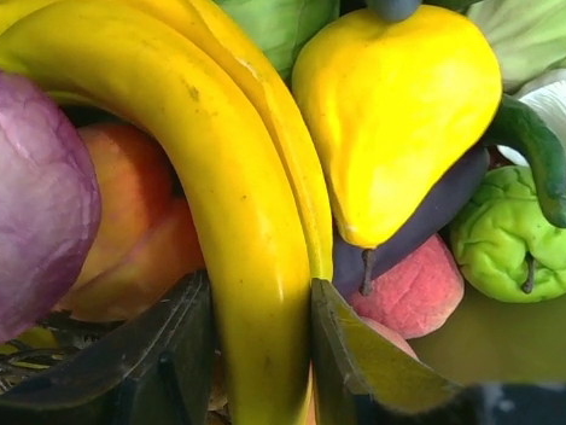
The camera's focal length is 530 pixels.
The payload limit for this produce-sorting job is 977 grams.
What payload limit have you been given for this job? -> The payload limit for this job is 977 grams.
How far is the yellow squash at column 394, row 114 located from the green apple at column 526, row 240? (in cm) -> From the yellow squash at column 394, row 114 to the green apple at column 526, row 240 it is 10.9 cm.
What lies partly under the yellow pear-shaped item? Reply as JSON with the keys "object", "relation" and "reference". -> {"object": "long dark purple item", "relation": "under", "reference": "yellow pear-shaped item"}
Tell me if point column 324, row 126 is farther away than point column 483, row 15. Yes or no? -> No
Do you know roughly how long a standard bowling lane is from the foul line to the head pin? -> It is about 18.3 metres, or 60 feet, long.
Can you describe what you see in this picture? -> A dark two-fingered gripper is reaching into a pile of colourful fruits and vegetables, with bananas between its fingers.
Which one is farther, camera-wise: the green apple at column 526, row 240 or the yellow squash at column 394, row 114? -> Between the yellow squash at column 394, row 114 and the green apple at column 526, row 240, the one that lies farther from the camera is the green apple.
